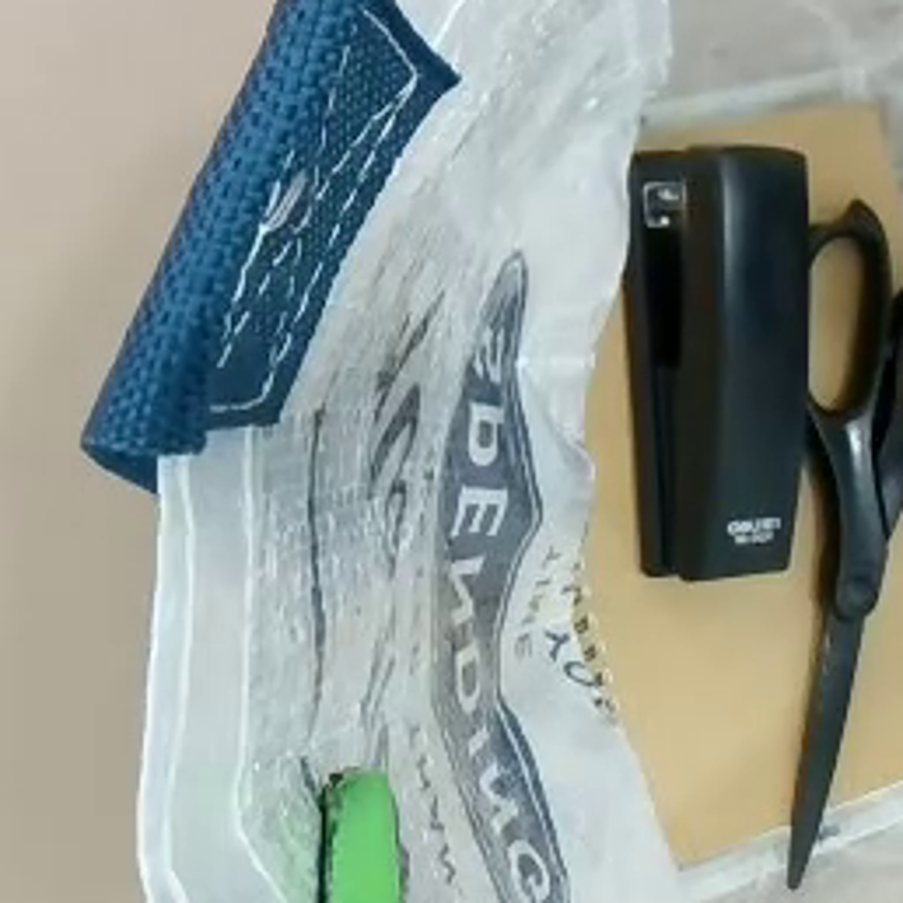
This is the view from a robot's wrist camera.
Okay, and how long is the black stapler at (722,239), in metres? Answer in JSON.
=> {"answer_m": 0.108}
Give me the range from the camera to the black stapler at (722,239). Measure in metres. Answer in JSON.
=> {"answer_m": 0.301}
